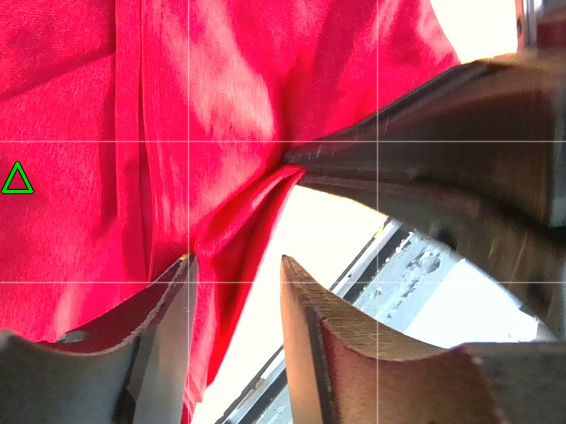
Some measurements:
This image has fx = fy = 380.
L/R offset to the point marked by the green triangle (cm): left: 6.9
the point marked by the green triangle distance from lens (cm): 12.0
